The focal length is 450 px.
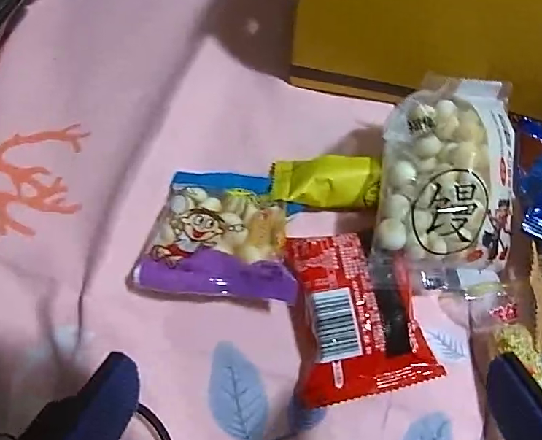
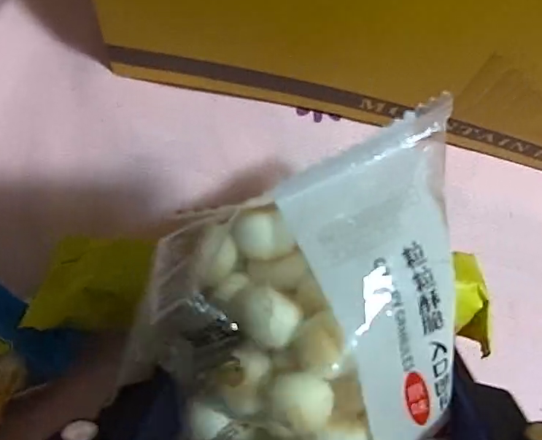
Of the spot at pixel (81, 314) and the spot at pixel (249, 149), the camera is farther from the spot at pixel (249, 149).
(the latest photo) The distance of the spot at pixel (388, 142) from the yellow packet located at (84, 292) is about 85 mm.
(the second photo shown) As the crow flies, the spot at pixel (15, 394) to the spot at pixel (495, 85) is 165 mm.
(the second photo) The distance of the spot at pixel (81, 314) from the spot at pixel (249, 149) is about 75 mm.
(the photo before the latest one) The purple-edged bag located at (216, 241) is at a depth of 201 mm.
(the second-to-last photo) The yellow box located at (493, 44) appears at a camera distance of 213 mm.
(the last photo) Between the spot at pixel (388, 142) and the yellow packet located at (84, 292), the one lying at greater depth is the yellow packet located at (84, 292).
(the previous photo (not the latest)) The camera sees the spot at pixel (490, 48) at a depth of 216 mm.
